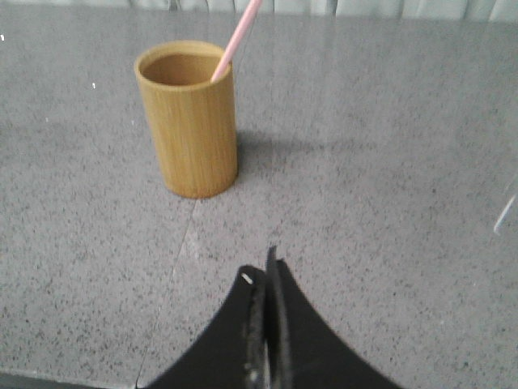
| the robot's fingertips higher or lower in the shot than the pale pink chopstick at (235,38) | lower |
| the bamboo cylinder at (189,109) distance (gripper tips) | 23 centimetres |
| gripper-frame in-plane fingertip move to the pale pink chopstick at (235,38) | 2 centimetres to the left, 7 centimetres up |
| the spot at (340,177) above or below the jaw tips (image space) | above |
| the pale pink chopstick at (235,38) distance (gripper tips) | 25 centimetres |
